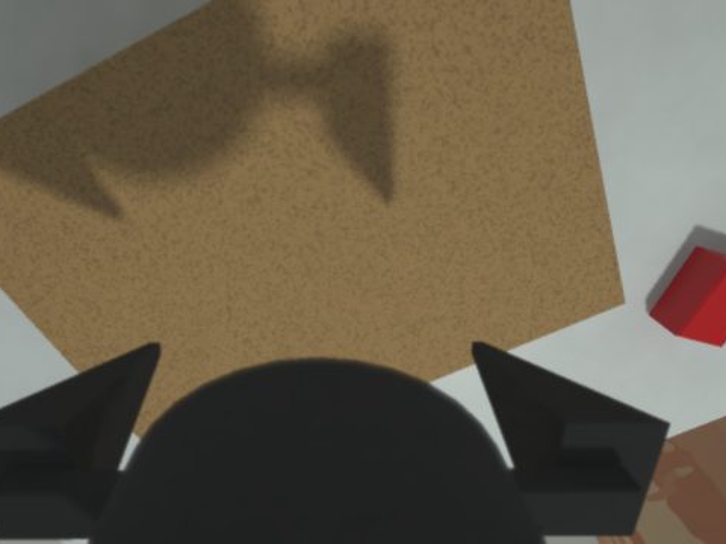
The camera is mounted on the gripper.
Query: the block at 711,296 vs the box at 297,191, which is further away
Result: the block
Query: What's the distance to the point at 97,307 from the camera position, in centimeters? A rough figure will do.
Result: 17 centimeters
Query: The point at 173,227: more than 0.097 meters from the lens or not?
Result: yes
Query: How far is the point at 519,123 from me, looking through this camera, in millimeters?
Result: 164 millimeters
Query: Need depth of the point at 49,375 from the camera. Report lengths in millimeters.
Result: 280 millimeters
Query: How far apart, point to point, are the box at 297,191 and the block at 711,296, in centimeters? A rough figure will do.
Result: 26 centimeters
